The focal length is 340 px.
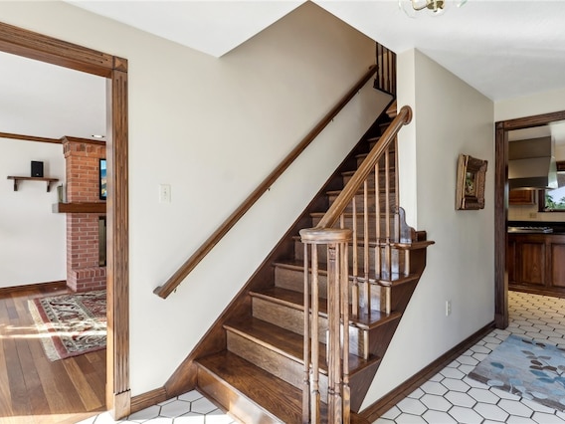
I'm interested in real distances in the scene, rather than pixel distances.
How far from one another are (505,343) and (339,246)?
7.96ft

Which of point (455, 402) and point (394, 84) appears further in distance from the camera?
point (394, 84)

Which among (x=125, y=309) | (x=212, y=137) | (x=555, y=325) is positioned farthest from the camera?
(x=555, y=325)

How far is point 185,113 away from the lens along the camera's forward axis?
2.12 meters

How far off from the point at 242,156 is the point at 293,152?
0.48 meters

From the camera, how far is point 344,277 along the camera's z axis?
4.70ft

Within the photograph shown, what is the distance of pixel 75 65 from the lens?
5.78 feet

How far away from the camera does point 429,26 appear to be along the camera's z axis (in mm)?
1968

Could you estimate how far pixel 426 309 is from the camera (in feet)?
7.41

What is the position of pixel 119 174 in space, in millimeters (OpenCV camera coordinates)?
(-872, -201, 1860)

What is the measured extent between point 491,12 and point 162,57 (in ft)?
6.08

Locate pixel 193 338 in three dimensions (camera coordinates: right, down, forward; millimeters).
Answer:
(-564, 806, 2186)

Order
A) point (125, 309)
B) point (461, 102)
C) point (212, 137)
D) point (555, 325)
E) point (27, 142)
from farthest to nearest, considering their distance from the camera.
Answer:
point (27, 142) > point (555, 325) > point (461, 102) > point (212, 137) > point (125, 309)

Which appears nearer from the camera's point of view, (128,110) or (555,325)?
(128,110)

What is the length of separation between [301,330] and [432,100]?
5.99 feet

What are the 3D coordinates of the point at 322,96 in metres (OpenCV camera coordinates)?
(0.36, -1.04, 3.06)

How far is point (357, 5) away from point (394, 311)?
1662mm

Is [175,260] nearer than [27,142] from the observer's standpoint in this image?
Yes

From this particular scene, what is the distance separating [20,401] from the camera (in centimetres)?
206

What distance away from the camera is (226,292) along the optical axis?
7.73 ft

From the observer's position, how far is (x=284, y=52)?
9.05 feet

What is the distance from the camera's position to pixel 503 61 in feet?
7.86

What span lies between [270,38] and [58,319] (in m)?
3.43
